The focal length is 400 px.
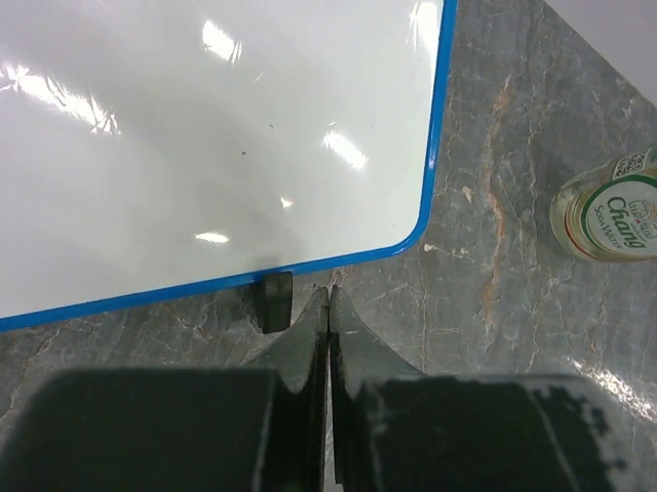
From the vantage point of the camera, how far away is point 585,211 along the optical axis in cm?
24.3

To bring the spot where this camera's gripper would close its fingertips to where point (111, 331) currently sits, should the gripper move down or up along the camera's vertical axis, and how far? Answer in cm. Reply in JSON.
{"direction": "down", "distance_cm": 2.0}

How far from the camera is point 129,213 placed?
0.496ft

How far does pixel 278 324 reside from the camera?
0.617ft

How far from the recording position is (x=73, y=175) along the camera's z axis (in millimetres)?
138

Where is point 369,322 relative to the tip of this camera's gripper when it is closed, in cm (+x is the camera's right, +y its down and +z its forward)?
(2.1, 2.2, 7.4)

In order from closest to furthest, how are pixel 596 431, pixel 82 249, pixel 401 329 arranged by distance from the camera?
1. pixel 596 431
2. pixel 82 249
3. pixel 401 329

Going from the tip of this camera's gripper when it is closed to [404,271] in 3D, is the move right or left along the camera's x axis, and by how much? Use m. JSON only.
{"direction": "right", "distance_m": 0.043}

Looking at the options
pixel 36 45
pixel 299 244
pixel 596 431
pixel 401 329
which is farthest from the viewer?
pixel 401 329

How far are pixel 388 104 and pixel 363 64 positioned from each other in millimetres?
20

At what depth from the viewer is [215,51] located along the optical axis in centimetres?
13.7

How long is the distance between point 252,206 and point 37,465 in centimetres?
14.2

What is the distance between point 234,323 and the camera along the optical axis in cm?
20.1

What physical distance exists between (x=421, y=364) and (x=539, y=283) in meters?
0.10

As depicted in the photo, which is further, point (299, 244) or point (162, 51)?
point (299, 244)

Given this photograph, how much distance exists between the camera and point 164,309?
193mm

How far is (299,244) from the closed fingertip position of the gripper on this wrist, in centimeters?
4.2

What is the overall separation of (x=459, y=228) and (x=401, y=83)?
11.5 centimetres

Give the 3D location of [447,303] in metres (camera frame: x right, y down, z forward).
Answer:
(0.067, 0.034, 0.240)

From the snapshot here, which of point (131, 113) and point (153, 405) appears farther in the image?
point (131, 113)

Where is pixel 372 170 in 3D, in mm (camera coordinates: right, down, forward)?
(17, -34, 179)

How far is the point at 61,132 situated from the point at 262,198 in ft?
0.24

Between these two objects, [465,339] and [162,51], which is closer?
[162,51]

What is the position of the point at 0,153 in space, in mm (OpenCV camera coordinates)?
(-107, -30, 127)

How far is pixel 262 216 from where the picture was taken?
170 millimetres

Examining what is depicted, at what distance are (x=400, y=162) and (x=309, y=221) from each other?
4.9 cm

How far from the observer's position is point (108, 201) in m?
0.15
